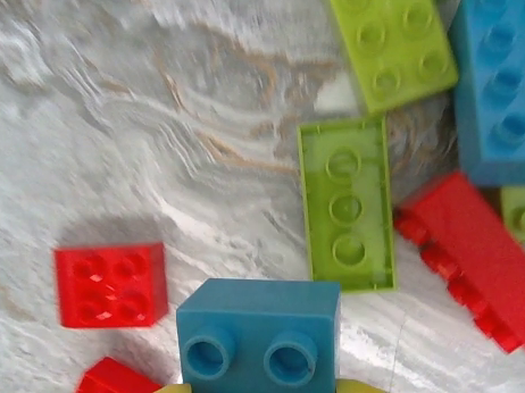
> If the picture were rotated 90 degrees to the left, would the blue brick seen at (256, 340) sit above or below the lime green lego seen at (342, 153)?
Below.
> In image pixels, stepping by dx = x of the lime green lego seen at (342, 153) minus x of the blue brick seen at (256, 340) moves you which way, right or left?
Right.
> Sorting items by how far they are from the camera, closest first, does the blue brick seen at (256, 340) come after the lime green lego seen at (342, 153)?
No.
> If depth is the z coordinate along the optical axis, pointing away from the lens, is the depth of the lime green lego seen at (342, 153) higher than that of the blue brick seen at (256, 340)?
Yes.
